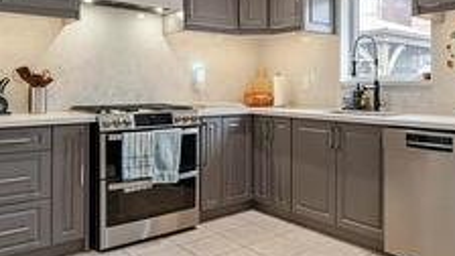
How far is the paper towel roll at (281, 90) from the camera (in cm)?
422.3
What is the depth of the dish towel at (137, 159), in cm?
302.9
